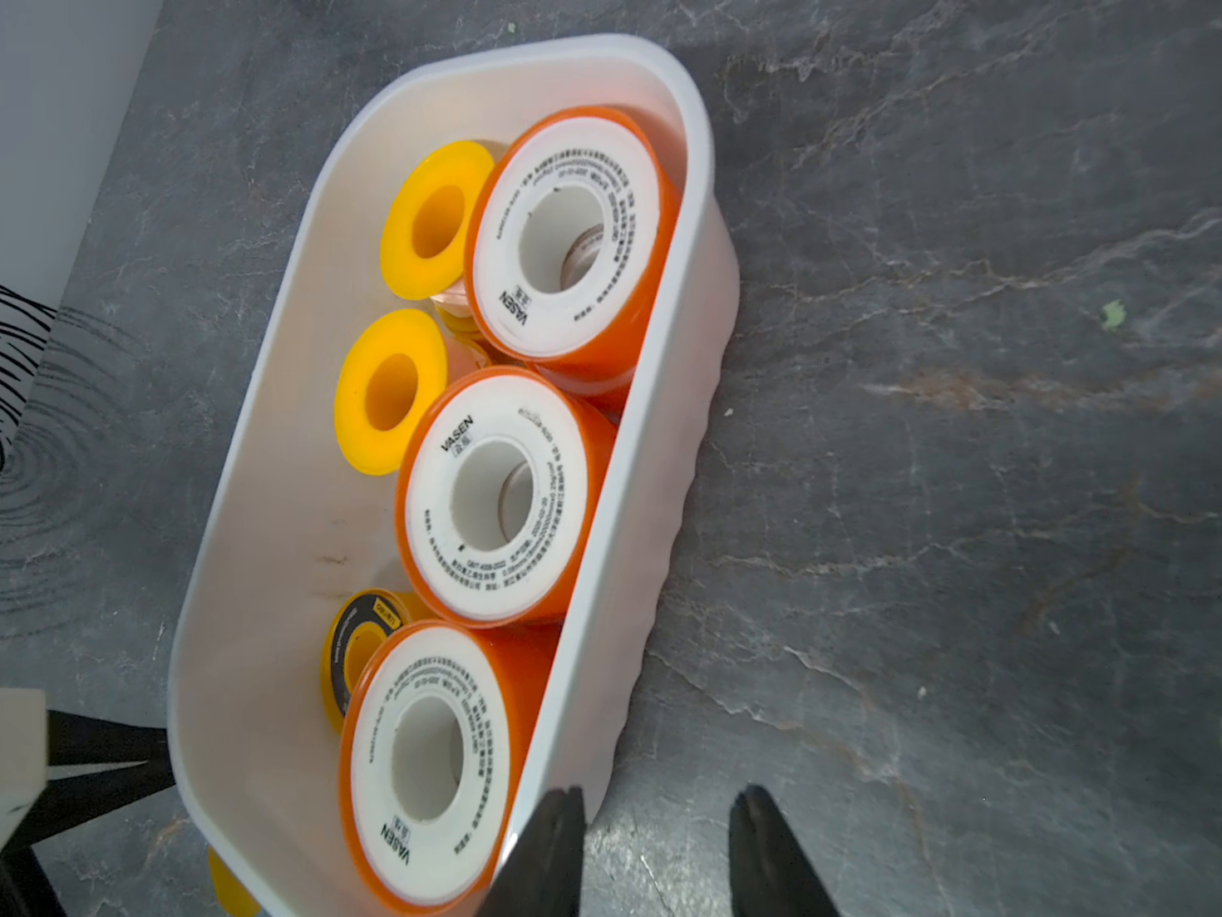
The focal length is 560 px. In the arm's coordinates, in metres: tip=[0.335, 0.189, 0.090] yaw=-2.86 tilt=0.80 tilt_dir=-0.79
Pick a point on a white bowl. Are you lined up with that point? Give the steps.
White bowl: pixel (296, 545)
Where the gripper would land if lowered vertically: (777, 736)
Gap right in the image ≈ -0.182 m
Gap up in the image ≈ 0.058 m
Image right, in the arm's axes = (cos(yaw), sin(yaw)) = (cos(-2.86), sin(-2.86)) = (-0.961, -0.278)
Image up, in the arm's axes = (-sin(yaw), cos(yaw)) = (0.278, -0.961)
Move = gap right × image right + gap up × image up = -0.182 × (-0.961, -0.278) + 0.058 × (0.278, -0.961) = (0.191, -0.005) m
Target = tip + move = (0.335, 0.189) + (0.191, -0.005) = (0.526, 0.184) m
Length of the move = √(0.191² + (-0.005)²) = 0.191 m
Lined up (within 0.02 m)? 0.191 ≥ 0.02, so no
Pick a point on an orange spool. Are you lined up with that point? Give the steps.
Orange spool: pixel (440, 725)
Where the gripper would land if lowered vertically: (777, 736)
Gap right in the image ≈ -0.090 m
Gap up in the image ≈ 0.002 m
Image right, in the arm's axes = (cos(yaw), sin(yaw)) = (cos(-2.86), sin(-2.86)) = (-0.961, -0.278)
Image up, in the arm's axes = (-sin(yaw), cos(yaw)) = (0.278, -0.961)
Move = gap right × image right + gap up × image up = -0.090 × (-0.961, -0.278) + 0.002 × (0.278, -0.961) = (0.087, 0.023) m
Target = tip + move = (0.335, 0.189) + (0.087, 0.023) = (0.422, 0.212) m
Length of the move = √(0.087² + 0.023²) = 0.090 m
Lined up (within 0.02 m)? 0.090 ≥ 0.02, so no
